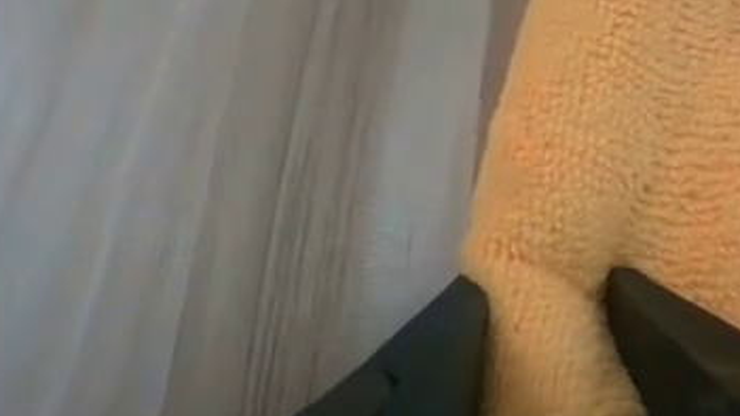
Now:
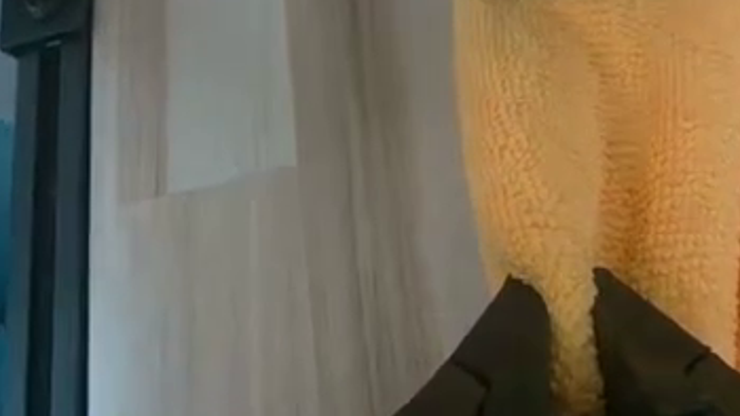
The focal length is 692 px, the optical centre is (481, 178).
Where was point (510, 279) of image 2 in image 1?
on the gripper
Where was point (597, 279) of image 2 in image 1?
on the gripper
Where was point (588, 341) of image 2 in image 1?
on the gripper
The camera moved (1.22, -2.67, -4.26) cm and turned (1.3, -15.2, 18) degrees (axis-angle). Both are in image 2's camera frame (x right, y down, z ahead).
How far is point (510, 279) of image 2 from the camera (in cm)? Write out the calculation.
Match in image 1: it moves with the camera, so can't triangulate
Estimated depth ≈ 10.2 cm
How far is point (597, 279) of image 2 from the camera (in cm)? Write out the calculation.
Match in image 1: it moves with the camera, so can't triangulate
Estimated depth ≈ 10.1 cm
